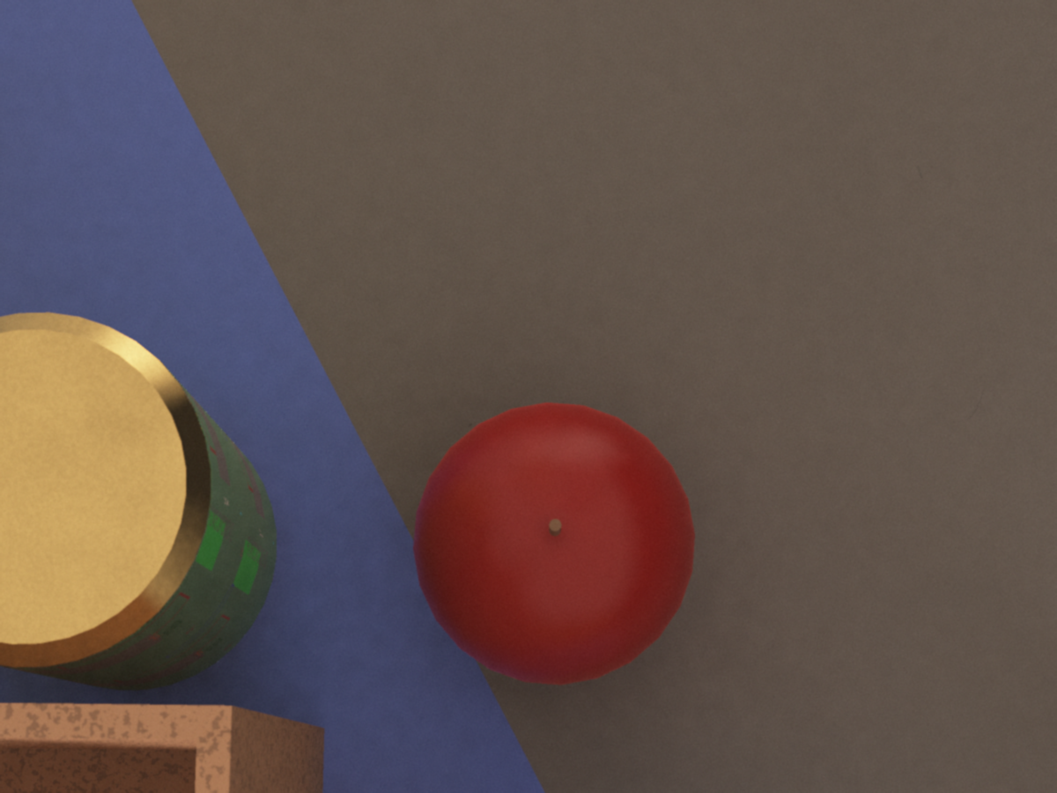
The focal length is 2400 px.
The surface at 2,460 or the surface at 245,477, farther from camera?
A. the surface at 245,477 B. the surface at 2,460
A
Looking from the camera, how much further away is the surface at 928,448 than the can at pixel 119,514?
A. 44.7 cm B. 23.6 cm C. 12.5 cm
C
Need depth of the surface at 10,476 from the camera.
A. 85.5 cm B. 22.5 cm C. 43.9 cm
C
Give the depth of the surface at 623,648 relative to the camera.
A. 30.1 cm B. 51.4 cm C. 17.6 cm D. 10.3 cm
B
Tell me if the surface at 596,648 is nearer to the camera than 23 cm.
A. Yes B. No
B
